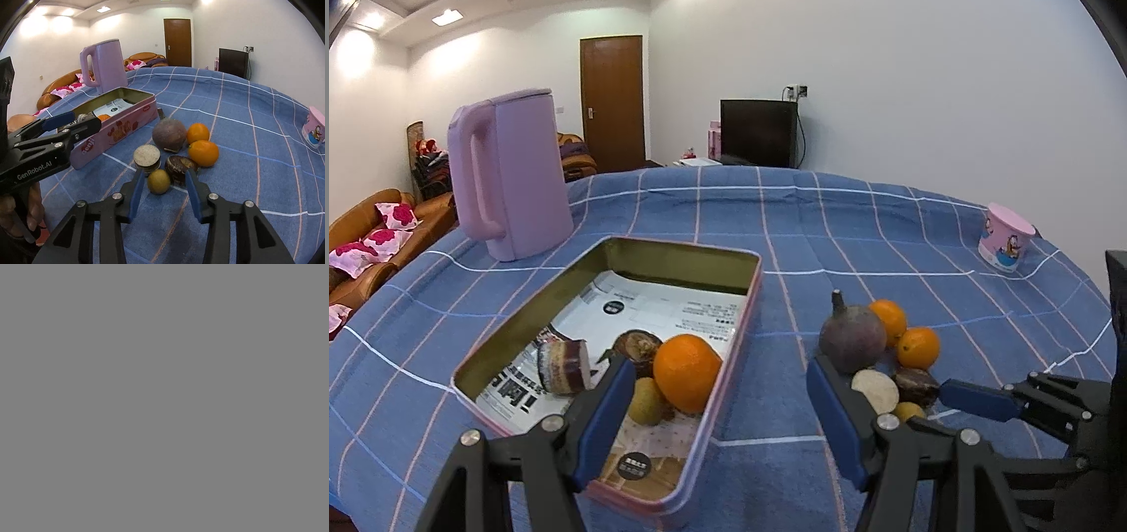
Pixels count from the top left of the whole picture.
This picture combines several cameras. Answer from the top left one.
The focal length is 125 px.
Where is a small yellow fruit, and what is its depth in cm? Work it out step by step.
Location: (158, 182)
Edge pixels: (152, 171), (164, 193)
Apparent span = √((164 − 152)² + (193 − 171)²) = 25 px
True span ≈ 2.7 cm
Distance = focal length × true span / apparent span = 125 × 2.7 / 25 = 13.5 cm
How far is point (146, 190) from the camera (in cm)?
13.9
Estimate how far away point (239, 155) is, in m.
0.166
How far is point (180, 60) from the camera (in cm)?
366.6
